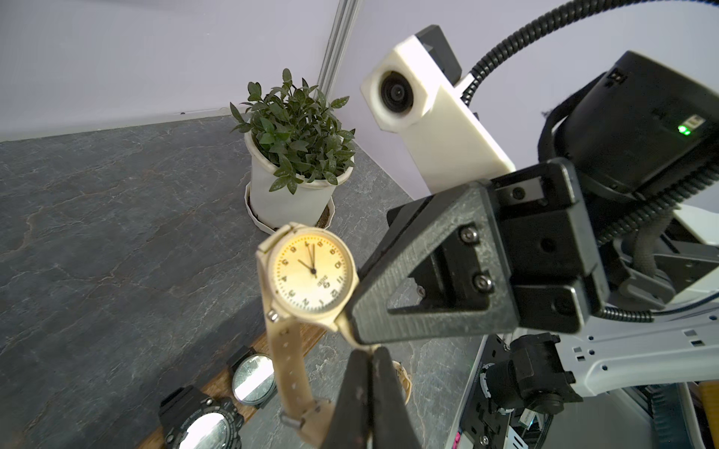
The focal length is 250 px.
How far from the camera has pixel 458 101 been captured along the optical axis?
0.331ft

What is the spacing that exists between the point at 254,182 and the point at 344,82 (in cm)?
49.9

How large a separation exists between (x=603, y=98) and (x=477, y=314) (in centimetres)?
11.0

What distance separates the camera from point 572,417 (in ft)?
1.571

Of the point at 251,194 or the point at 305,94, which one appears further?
the point at 251,194

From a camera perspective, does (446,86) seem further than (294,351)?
Yes

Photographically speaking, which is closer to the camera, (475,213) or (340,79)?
(475,213)

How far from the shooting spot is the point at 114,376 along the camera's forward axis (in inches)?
10.41

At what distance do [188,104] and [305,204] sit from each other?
0.381 meters

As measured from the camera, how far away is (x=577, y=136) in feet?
0.410

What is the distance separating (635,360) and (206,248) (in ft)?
1.840

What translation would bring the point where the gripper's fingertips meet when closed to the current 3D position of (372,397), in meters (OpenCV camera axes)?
(0.003, -0.003, -0.022)

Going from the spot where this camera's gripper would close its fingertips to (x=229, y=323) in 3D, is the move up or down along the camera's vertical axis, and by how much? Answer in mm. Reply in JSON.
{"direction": "down", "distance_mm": 77}

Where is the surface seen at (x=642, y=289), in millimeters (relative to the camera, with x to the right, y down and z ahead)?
(142, 32, 128)

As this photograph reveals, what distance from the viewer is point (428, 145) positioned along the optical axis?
11.6 centimetres

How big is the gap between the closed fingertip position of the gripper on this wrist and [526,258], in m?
0.073

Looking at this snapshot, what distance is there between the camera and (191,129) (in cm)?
50.6

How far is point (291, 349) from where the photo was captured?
7.7cm

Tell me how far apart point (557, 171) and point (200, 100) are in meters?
0.672

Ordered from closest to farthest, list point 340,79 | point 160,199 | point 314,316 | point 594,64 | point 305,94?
point 314,316 → point 305,94 → point 160,199 → point 594,64 → point 340,79

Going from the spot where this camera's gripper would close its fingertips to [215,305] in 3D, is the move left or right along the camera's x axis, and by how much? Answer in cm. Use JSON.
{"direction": "left", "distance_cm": 19.9}

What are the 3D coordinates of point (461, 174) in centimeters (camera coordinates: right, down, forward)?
(4.6, -2.0, 11.8)

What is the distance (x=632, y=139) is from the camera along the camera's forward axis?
11.0 centimetres

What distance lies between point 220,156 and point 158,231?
0.186m

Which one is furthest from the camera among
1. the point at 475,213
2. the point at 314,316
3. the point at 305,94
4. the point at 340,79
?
the point at 340,79

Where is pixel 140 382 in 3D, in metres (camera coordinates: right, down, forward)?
(-0.237, 0.162, 0.270)

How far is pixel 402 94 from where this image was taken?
10.3 cm
